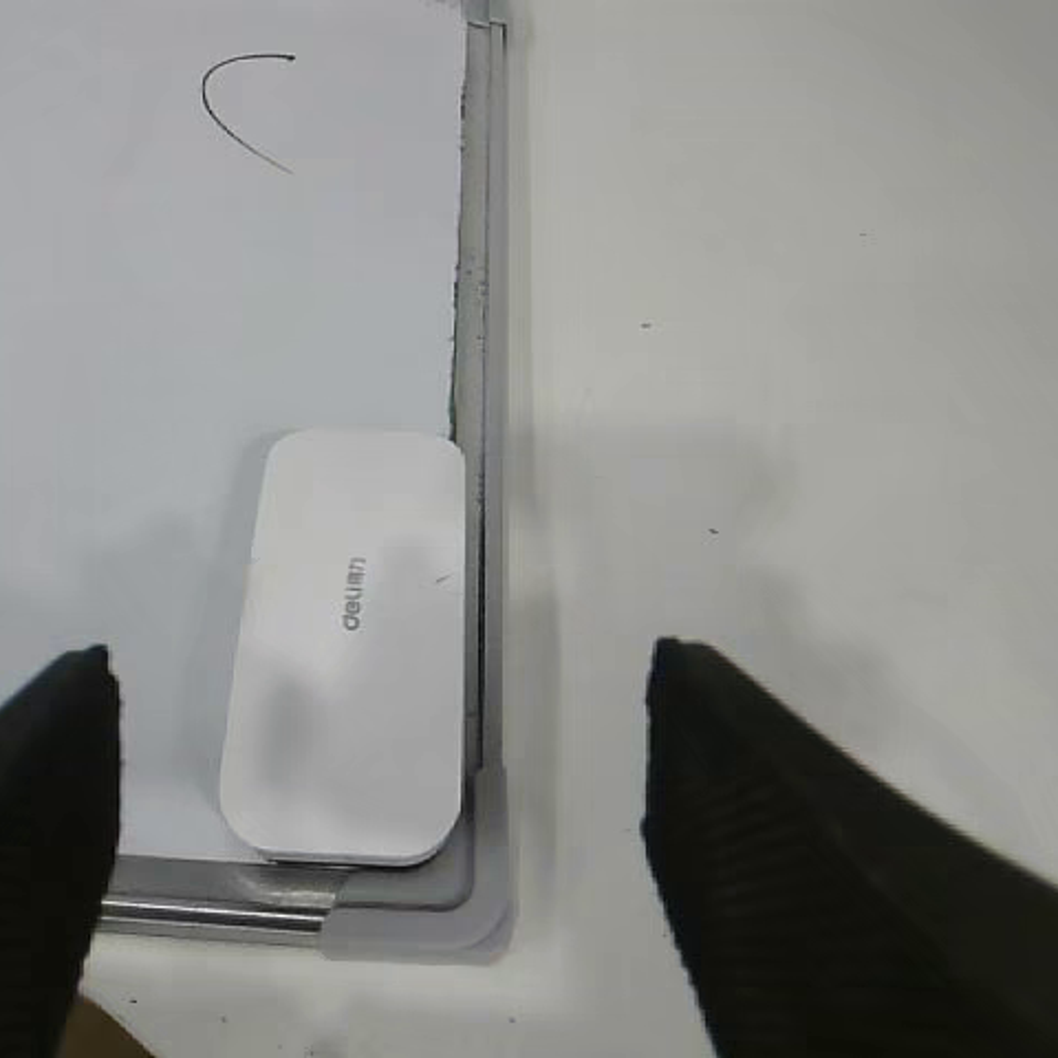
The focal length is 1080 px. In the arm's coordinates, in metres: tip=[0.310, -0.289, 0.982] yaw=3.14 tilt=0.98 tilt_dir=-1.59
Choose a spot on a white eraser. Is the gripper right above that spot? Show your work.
White eraser: at (347, 642)
Where the gripper would land: (349, 967)
Error right in the image ≈ -0.001 m
Error up in the image ≈ 0.076 m
Image right, in the arm's axes = (cos(yaw), sin(yaw)) = (cos(3.14), sin(3.14)) = (-1.000, 0.002)
Image up, in the arm's axes = (-sin(yaw), cos(yaw)) = (-0.002, -1.000)
Move = error right * image right + error up * image up = -0.001 * (-1.000, 0.002) + 0.076 * (-0.002, -1.000) = (0.001, -0.076) m
New position = tip + move = (0.310, -0.289) + (0.001, -0.076) = (0.311, -0.365) m
Distance to move = sqrt(0.001^2 + (-0.076)^2) = 0.076 m
Lined up (within 0.02 m)? 0.076 >= 0.02, so no
